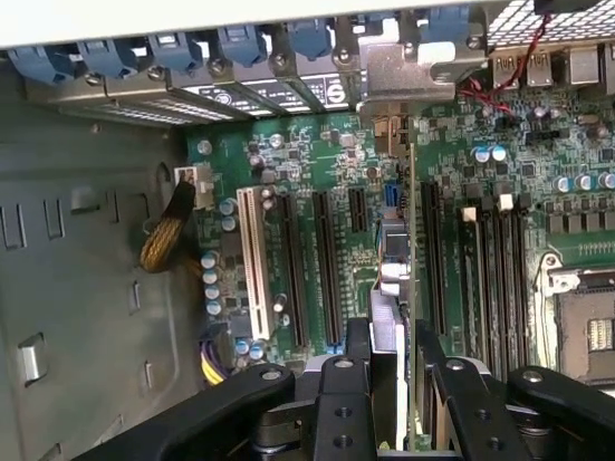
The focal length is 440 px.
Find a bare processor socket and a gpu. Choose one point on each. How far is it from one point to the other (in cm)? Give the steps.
Bare processor socket: pixel (601, 332), depth ≈ 25.6 cm
Gpu: pixel (393, 271), depth ≈ 14.5 cm
Gap in the image plane ≈ 14.2 cm
Depth gap = 25.6 - 14.5 = 11.1 cm
Distance = √(gap in the image plane² + depth gap²) = √(14.2² + 11.1²) = 18.0 cm
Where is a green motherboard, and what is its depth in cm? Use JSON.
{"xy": [525, 147], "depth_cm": 24.8}
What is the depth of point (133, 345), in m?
0.196
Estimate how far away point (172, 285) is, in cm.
23.6
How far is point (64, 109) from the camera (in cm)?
15.0
